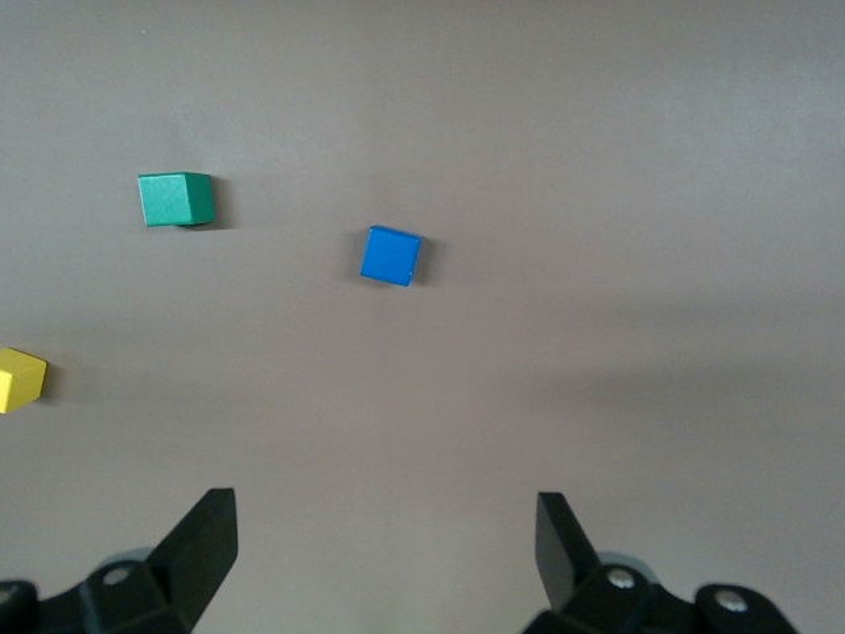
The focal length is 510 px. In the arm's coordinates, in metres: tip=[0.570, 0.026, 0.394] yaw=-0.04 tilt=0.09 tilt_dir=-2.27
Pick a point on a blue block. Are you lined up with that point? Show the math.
Blue block: at (391, 250)
Going straight down, the gripper lands at: (433, 303)
Error right in the image ≈ -0.038 m
Error up in the image ≈ 0.062 m
Image right, in the arm's axes = (cos(yaw), sin(yaw)) = (cos(-0.04), sin(-0.04)) = (0.999, -0.040)
Image up, in the arm's axes = (-sin(yaw), cos(yaw)) = (0.040, 0.999)
Move = error right × image right + error up × image up = -0.038 × (0.999, -0.040) + 0.062 × (0.040, 0.999) = (-0.035, 0.063) m
Target = tip + move = (0.570, 0.026) + (-0.035, 0.063) = (0.535, 0.089) m
Distance to move = √((-0.035)² + 0.063²) = 0.072 m
Lined up (within 0.02 m)? 0.072 ≥ 0.02, so no
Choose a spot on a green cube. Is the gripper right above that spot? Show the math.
Green cube: at (177, 197)
Going straight down, the gripper lands at: (433, 303)
Error right in the image ≈ -0.248 m
Error up in the image ≈ 0.114 m
Image right, in the arm's axes = (cos(yaw), sin(yaw)) = (cos(-0.04), sin(-0.04)) = (0.999, -0.040)
Image up, in the arm's axes = (-sin(yaw), cos(yaw)) = (0.040, 0.999)
Move = error right × image right + error up × image up = -0.248 × (0.999, -0.040) + 0.114 × (0.040, 0.999) = (-0.243, 0.124) m
Target = tip + move = (0.570, 0.026) + (-0.243, 0.124) = (0.327, 0.150) m
Distance to move = √((-0.243)² + 0.124²) = 0.273 m
Lined up (within 0.02 m)? 0.273 ≥ 0.02, so no
